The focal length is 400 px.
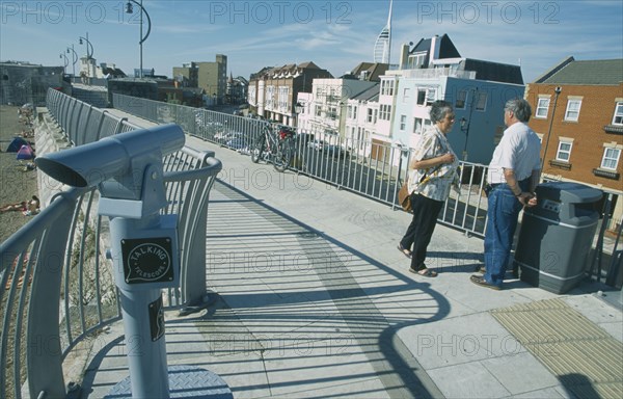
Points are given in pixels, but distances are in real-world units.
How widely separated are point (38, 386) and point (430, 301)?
314cm

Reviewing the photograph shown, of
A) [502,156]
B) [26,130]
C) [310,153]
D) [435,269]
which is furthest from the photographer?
[26,130]

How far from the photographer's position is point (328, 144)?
829 centimetres

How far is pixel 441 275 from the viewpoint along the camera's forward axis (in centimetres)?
447

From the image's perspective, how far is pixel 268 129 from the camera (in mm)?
10227

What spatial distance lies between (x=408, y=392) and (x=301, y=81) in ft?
245

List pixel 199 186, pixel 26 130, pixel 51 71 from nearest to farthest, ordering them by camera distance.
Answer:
pixel 199 186, pixel 26 130, pixel 51 71

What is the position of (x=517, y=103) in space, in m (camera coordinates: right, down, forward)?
(2.03, -0.94, 3.91)

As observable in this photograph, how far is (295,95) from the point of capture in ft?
243

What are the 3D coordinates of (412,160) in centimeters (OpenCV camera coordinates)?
(111, -43, 437)

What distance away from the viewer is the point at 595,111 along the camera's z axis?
1131 inches

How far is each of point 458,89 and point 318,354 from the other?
3887cm

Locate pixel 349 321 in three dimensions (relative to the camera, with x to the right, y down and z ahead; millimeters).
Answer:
(326, 1048, 3414)

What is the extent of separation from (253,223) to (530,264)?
3.59m

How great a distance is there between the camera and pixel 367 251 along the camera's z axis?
4.99 metres

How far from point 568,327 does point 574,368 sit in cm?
65

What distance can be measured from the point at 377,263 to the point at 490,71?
48481mm

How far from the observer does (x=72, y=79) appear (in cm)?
5872

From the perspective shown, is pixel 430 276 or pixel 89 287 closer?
pixel 430 276

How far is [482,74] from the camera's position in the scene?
147 ft

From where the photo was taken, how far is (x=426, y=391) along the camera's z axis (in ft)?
8.66

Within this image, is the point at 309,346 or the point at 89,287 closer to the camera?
the point at 309,346

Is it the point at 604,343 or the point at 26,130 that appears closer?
the point at 604,343
